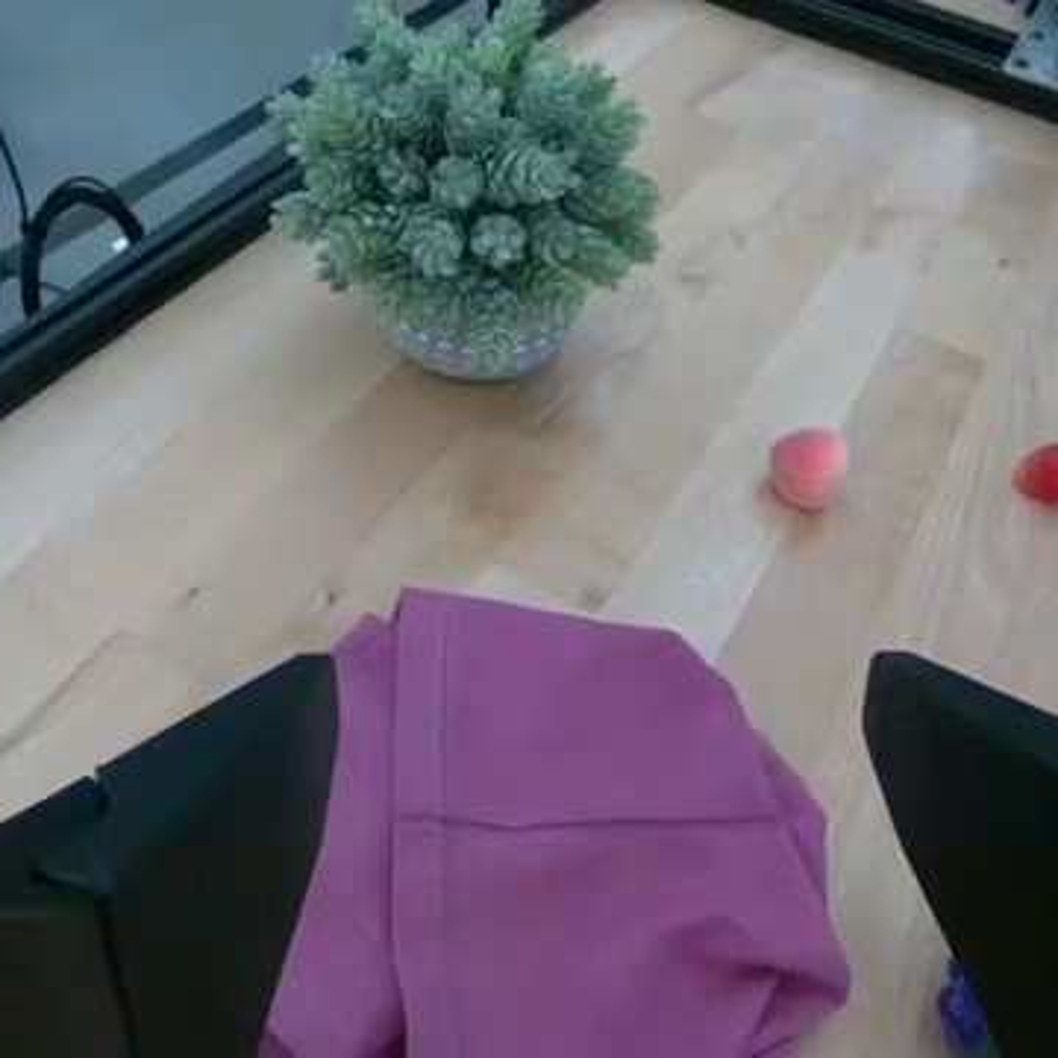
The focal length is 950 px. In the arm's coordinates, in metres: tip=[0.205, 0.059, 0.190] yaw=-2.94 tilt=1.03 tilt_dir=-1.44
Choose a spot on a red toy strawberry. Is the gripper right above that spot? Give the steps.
Red toy strawberry: at (1050, 471)
Spot straight below the gripper: (495, 1033)
Gap right in the picture ≈ 0.240 m
Gap up in the picture ≈ 0.227 m
Picture right, in the arm's axes = (cos(yaw), sin(yaw)) = (cos(-2.94), sin(-2.94)) = (-0.980, -0.200)
Picture up, in the arm's axes = (-sin(yaw), cos(yaw)) = (0.200, -0.980)
Move = gap right × picture right + gap up × picture up = 0.240 × (-0.980, -0.200) + 0.227 × (0.200, -0.980) = (-0.190, -0.270) m
Goal = tip + move = (0.205, 0.059) + (-0.190, -0.270) = (0.015, -0.211) m
Length of the move = √((-0.190)² + (-0.270)²) = 0.330 m
Lined up (within 0.02 m)? 0.330 ≥ 0.02, so no
